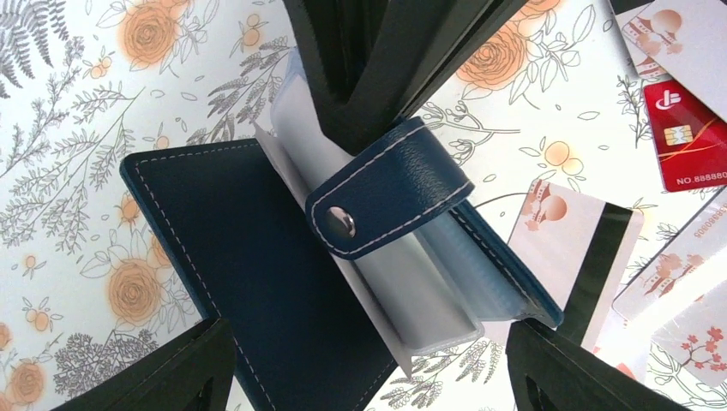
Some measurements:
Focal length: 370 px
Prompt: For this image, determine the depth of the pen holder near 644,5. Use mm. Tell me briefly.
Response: There isn't a pen holder in this view.

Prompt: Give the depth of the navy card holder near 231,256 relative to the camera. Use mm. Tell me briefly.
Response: Depth: 106 millimetres.

